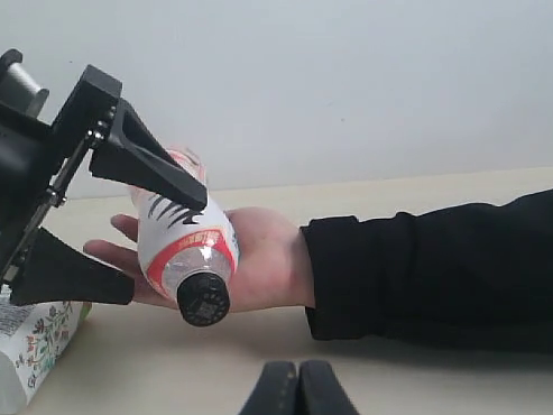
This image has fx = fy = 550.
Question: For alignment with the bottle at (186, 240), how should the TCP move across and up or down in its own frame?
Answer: left: 5.7 centimetres; down: 3.2 centimetres

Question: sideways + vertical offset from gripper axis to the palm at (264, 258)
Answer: left: 1.7 centimetres; down: 6.6 centimetres

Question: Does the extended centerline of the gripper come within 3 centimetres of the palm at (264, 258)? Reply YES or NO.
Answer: NO

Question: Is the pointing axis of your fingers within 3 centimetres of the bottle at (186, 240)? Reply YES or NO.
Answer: NO

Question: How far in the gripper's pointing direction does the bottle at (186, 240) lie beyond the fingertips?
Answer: about 19.0 centimetres

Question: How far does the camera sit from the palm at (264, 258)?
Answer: about 37.4 centimetres

